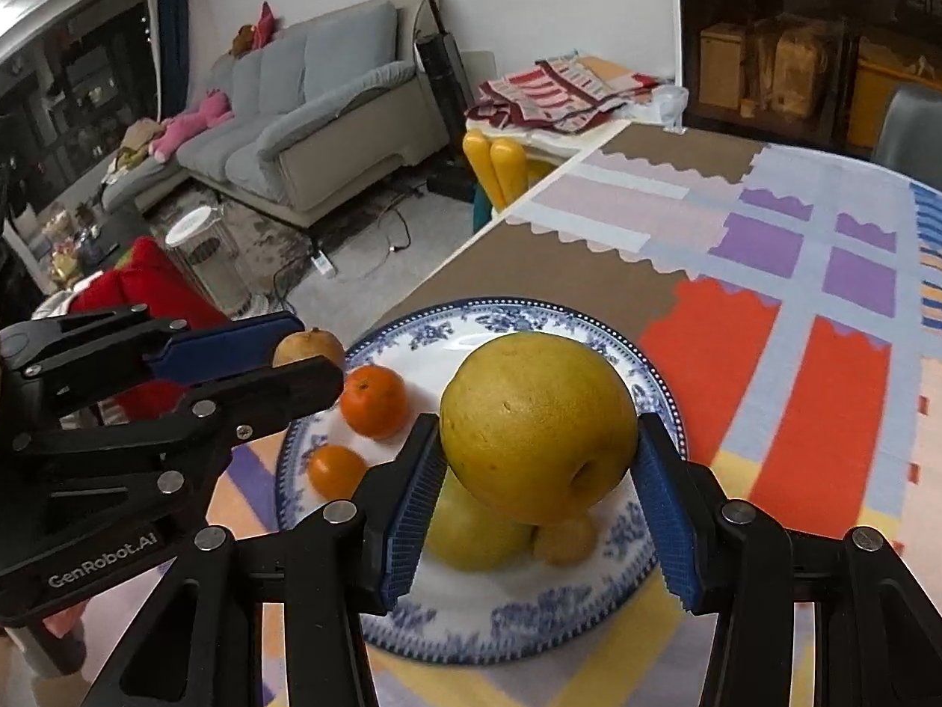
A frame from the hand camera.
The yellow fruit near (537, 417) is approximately 4.8 centimeters in width.
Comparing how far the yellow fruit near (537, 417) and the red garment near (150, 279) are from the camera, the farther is the red garment.
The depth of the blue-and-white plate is 16.1 centimeters.
